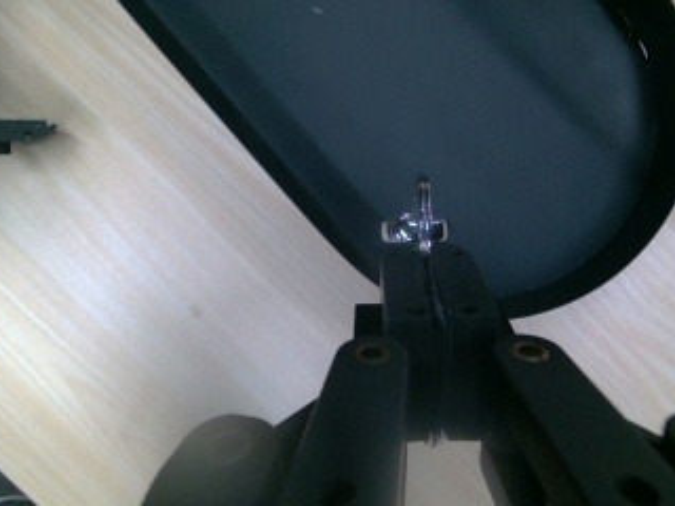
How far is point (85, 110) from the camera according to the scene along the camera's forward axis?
0.23m

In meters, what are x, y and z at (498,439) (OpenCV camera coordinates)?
(0.027, 0.031, 0.073)

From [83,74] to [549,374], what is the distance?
0.802ft

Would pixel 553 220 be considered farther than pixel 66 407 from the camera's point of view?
No

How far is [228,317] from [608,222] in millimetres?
185

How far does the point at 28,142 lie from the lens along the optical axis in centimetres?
21.6

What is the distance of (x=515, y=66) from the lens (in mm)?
193

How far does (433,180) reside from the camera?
206 millimetres

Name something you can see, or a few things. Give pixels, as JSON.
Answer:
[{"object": "small silver metal clasp", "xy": [420, 224]}]

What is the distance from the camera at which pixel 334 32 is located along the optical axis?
204 millimetres

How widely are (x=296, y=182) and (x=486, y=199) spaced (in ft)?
0.29

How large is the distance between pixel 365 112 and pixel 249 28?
6.5cm

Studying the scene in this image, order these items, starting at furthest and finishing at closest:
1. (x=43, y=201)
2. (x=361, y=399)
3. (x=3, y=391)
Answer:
1. (x=3, y=391)
2. (x=43, y=201)
3. (x=361, y=399)

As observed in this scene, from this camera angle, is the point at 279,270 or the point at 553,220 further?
the point at 279,270

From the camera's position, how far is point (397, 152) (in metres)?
0.21

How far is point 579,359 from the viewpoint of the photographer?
0.680ft

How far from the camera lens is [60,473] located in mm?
265

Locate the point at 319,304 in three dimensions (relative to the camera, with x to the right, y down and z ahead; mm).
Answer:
(-8, 25, 225)
